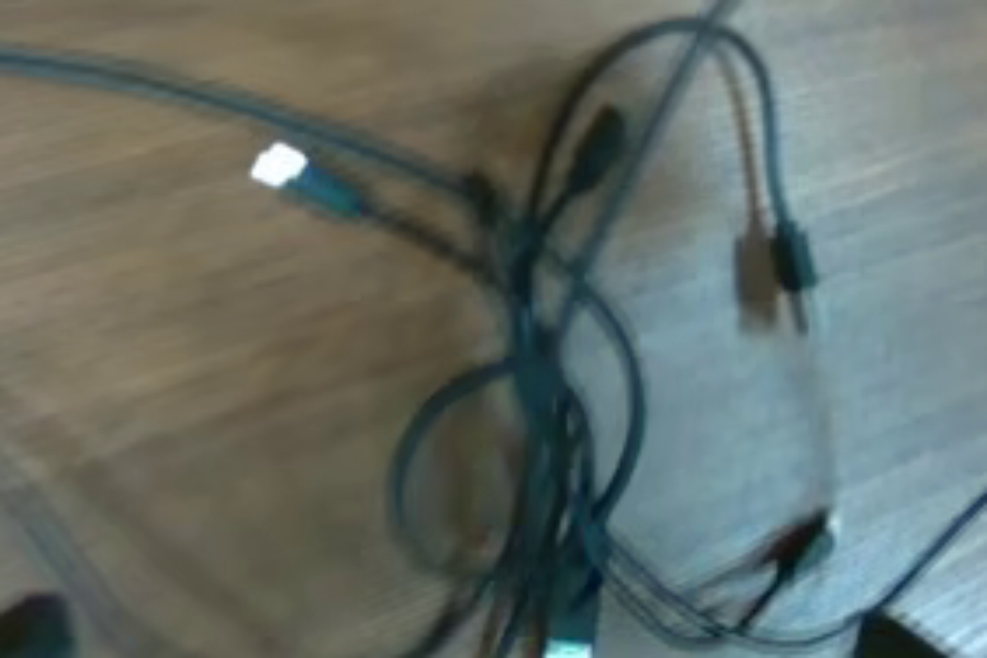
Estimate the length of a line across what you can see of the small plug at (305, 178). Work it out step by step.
Physical span ≈ 2.8 cm
Opposite edges: (259, 155), (365, 208)
Span in the image = √((365 - 259)² + (208 - 155)²) = 119 px
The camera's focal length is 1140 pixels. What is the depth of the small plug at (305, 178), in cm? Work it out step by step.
Depth = focal length · physical span / span in the image = 1140 · 2.8 / 119 = 26.8 cm
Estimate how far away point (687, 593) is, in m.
0.32
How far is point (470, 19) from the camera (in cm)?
28.8
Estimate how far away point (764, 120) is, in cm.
32.9
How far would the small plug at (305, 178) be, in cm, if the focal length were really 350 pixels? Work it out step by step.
Depth = focal length · physical span / span in the image = 350 · 2.8 / 119 = 8.2 cm
